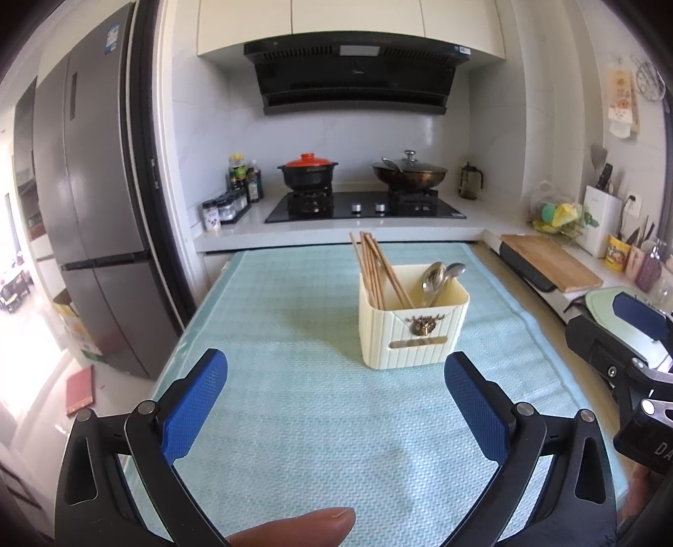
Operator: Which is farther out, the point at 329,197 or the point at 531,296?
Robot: the point at 329,197
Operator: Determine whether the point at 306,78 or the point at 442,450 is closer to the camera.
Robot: the point at 442,450
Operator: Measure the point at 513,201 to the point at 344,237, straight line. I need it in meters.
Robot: about 0.744 metres
